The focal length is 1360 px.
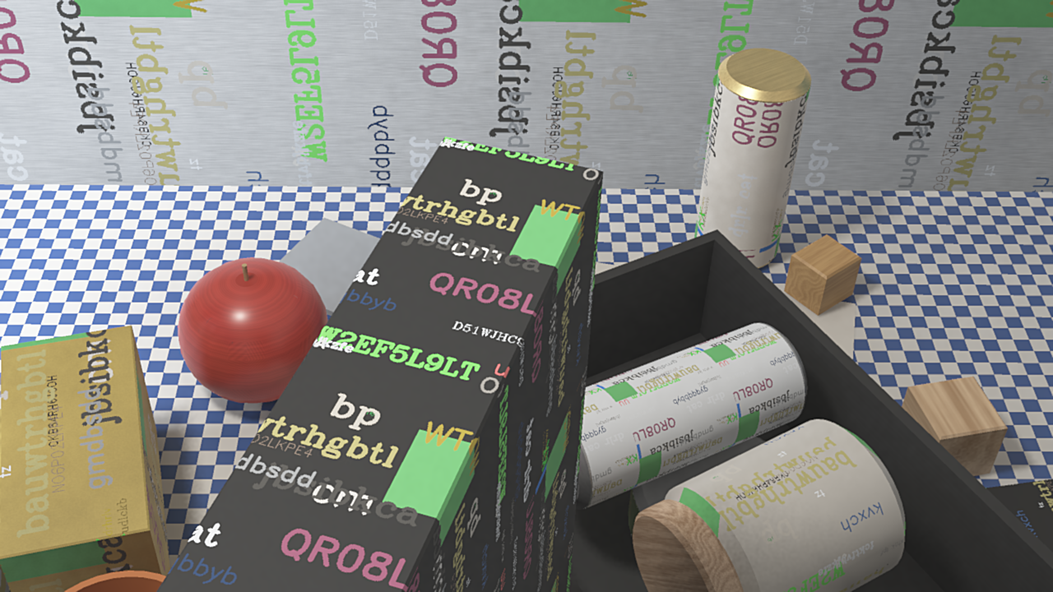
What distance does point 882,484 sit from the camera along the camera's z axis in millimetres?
587

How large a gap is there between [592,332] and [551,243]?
36.0cm

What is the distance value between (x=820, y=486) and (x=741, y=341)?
0.358ft

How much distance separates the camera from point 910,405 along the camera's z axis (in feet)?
2.38

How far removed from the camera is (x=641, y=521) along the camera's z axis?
59.6cm

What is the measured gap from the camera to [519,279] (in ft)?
1.24

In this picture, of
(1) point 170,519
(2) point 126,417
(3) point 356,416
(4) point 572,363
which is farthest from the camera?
(1) point 170,519

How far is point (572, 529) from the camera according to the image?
53.3 centimetres

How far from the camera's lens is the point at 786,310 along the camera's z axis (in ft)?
2.33

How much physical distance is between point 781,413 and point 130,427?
1.026 ft

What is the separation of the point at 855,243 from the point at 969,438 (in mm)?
199

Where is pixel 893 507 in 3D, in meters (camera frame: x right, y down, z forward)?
(0.159, 0.092, 0.587)

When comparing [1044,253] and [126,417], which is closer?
[126,417]

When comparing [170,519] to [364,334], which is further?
[170,519]

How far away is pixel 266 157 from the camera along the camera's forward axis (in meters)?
1.15

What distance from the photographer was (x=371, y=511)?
316 millimetres

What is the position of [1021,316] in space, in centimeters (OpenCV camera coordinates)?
(30.1, 1.3, 82.3)
